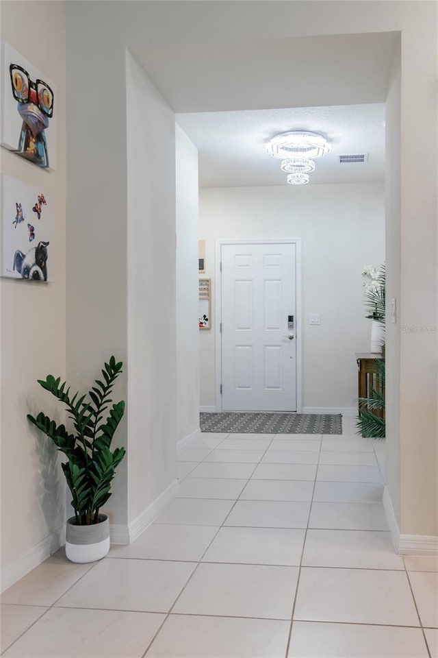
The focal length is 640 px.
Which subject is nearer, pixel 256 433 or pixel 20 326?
pixel 20 326

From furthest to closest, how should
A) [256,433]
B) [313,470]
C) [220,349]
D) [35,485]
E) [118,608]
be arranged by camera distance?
[220,349] → [256,433] → [313,470] → [35,485] → [118,608]

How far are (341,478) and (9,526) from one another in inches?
93.8

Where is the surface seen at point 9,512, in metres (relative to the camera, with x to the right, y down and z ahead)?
(-0.84, 0.73, 2.55)

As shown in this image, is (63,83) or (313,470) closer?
(63,83)

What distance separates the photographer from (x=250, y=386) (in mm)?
7496

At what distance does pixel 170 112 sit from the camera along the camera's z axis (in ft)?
12.8

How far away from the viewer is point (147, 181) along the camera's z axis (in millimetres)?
3414

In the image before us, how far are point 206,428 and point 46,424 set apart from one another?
3755mm

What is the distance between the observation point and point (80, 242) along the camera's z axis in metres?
3.11

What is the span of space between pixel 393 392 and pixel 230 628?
163cm

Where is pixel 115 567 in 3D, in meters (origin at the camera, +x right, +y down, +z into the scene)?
(-0.44, 1.01, 2.71)

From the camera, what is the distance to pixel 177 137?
5176mm

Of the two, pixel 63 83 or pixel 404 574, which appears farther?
pixel 63 83

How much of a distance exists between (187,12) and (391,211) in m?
1.43

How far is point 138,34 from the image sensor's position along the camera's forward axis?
310cm

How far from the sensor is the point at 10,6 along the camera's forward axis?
103 inches

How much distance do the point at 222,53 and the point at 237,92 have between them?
1.58 ft

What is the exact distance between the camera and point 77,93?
3125mm

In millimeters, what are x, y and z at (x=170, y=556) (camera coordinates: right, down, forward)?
(-218, 1012, 2832)

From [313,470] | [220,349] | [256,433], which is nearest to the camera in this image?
[313,470]

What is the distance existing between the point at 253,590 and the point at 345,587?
1.18 feet

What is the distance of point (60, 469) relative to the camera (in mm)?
3014
